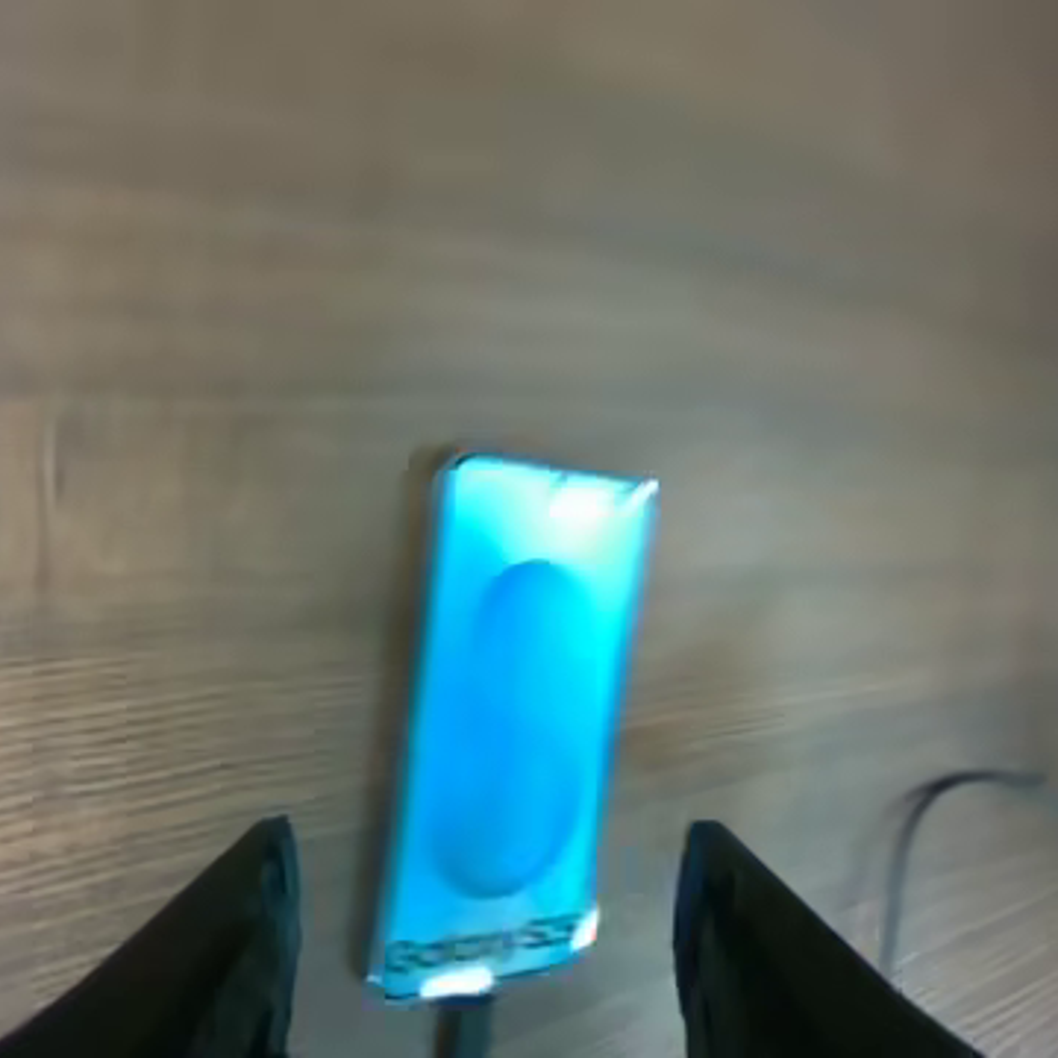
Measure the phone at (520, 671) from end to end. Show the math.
Actual size ≈ 14.6 cm
Edge pixels: (476, 991), (549, 467)
Apparent size = √((549 - 476)² + (991 - 467)²) = 529 px
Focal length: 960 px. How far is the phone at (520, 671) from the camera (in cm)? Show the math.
Depth = focal length × actual size / apparent size = 960 × 14.6 / 529 = 26.5 cm
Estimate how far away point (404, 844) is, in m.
0.25
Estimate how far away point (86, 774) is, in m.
0.20
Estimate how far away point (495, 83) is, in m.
0.25
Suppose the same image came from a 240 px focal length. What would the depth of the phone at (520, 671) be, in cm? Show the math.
Depth = focal length × actual size / apparent size = 240 × 14.6 / 529 = 6.6 cm
